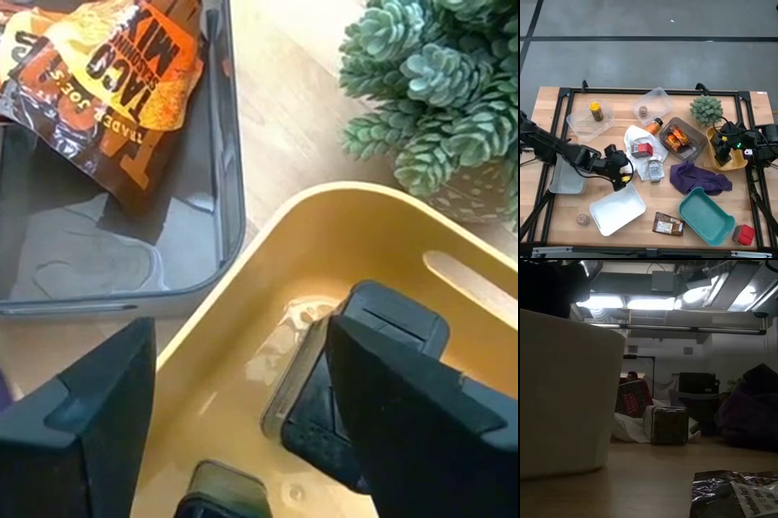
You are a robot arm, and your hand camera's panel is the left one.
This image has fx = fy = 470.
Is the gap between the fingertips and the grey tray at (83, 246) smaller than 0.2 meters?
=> Yes.
